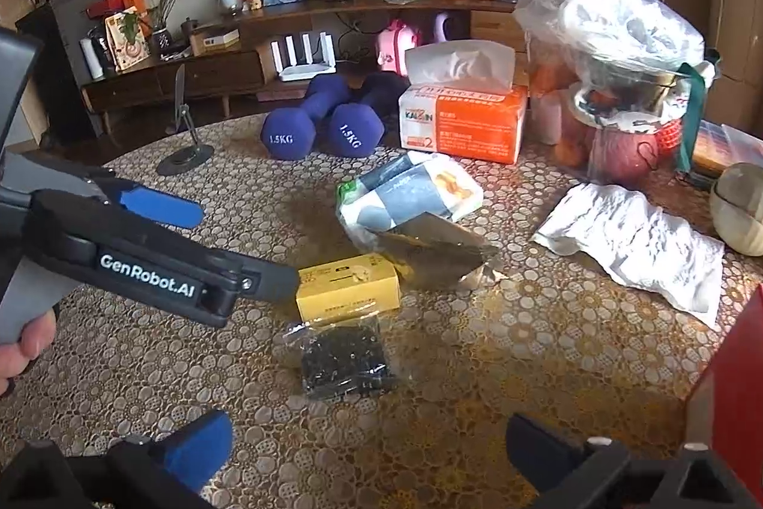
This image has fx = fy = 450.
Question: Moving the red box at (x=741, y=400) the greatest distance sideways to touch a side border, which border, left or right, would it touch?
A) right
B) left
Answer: B

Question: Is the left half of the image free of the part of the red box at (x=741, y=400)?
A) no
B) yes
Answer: B

